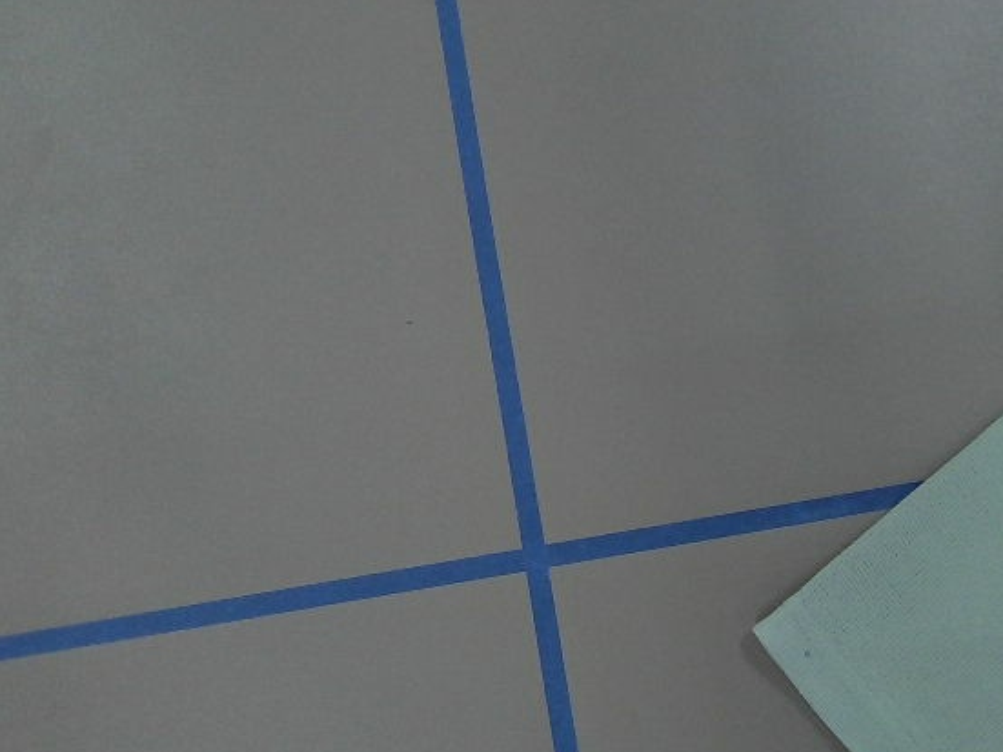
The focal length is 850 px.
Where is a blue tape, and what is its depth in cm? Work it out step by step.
Location: (881, 497)
Edge pixels: (548, 556), (907, 494)
Size in pixels = sqrt((907 - 548)**2 + (556 - 494)**2) = 364 px
Actual size ~ 16.2 cm
Depth = focal length * actual size / size in pixels = 850 * 16.2 / 364 = 37.8 cm
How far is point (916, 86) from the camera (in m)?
0.401
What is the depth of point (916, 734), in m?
0.361
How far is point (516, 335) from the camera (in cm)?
38.3
